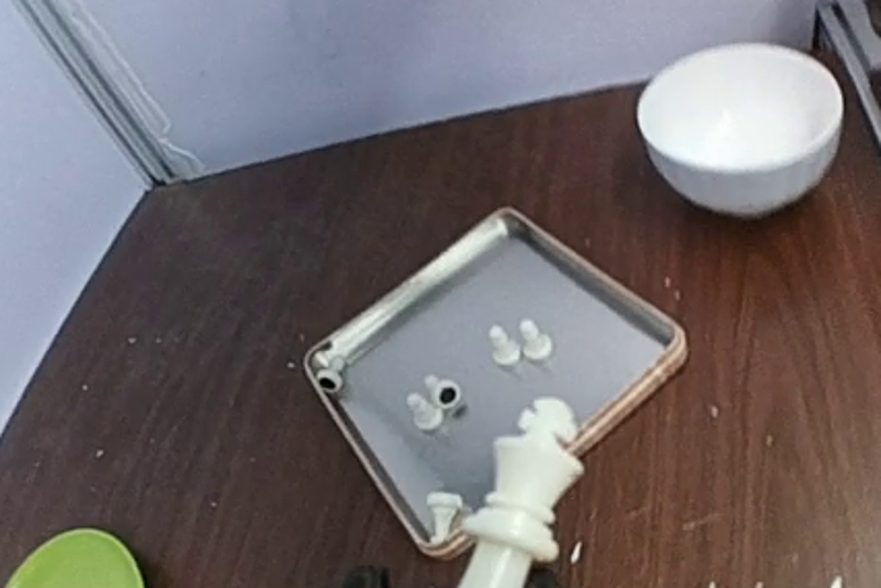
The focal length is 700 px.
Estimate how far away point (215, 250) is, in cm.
58.8
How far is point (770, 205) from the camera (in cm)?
34.9
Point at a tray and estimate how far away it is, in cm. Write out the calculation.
Location: (506, 275)
Edges: (366, 465), (604, 273)
Span in pixels = √((604 - 366)² + (465 - 273)²) = 306 px
Real span ≈ 16.9 cm
Depth = focal length · real span / span in pixels = 700 · 16.9 / 306 = 38.7 cm
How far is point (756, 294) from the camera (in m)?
0.35
